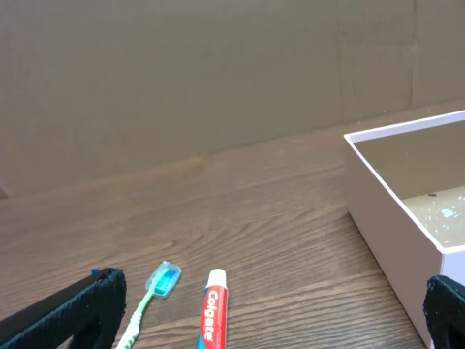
To center the red-and-green toothpaste tube on the tool axis, the gripper moves 53 millimeters to the left and 156 millimeters down.
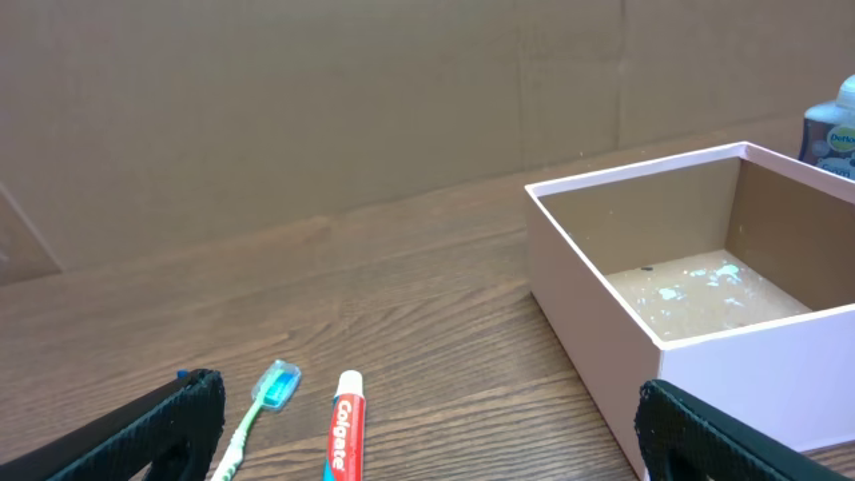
To center the red-and-green toothpaste tube on the tool axis, the gripper moves 50 millimeters to the left and 155 millimeters down.
